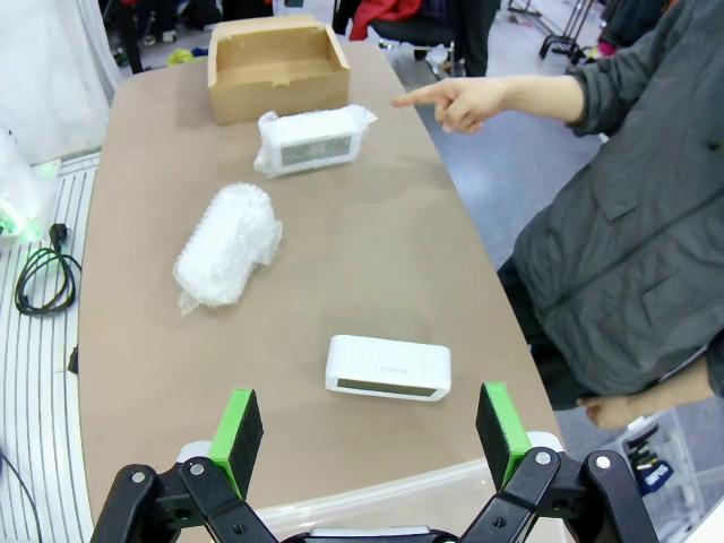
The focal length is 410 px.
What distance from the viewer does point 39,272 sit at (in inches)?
25.19

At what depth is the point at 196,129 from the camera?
668 mm

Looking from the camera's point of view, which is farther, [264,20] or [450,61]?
[450,61]

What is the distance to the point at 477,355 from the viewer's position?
20.33 inches

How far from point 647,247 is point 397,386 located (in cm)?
37.3

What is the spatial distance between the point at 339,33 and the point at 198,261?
2.096 m

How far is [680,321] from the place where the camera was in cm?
43.1

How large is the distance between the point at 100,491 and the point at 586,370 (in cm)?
72.8

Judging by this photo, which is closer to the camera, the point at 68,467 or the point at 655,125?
the point at 655,125

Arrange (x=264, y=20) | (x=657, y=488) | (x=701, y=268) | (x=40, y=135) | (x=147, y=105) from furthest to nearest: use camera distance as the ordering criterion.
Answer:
(x=40, y=135), (x=657, y=488), (x=264, y=20), (x=147, y=105), (x=701, y=268)

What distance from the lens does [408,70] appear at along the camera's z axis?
7.627 feet

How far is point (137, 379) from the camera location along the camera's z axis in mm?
454

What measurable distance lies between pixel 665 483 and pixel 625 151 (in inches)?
62.92

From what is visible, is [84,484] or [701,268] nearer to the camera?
[701,268]

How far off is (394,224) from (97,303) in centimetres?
44.6

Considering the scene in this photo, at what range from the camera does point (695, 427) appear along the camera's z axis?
55.85 inches

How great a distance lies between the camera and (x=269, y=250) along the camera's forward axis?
1.740 ft

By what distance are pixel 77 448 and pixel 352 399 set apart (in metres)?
0.466

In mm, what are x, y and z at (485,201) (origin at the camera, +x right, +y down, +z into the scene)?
(583, -369, 1877)

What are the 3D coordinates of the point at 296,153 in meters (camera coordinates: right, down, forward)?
(-0.100, -0.191, 0.598)

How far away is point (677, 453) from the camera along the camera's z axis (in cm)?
126.7

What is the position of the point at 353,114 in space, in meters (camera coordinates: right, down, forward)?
(-0.015, -0.255, 0.603)

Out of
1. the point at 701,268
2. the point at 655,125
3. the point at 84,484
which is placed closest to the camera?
the point at 701,268
